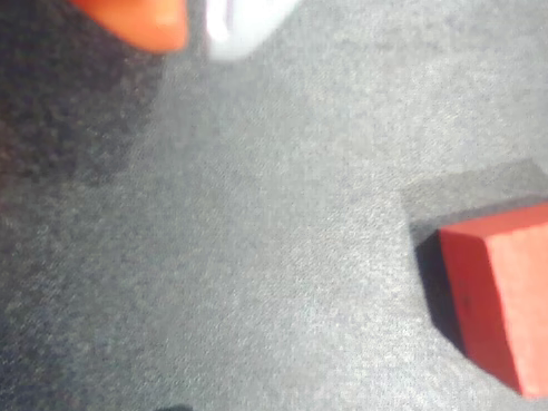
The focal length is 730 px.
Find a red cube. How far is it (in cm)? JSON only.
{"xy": [504, 287], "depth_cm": 12.6}
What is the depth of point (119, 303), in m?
0.15
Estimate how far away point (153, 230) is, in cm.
15.4
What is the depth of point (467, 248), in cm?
13.8
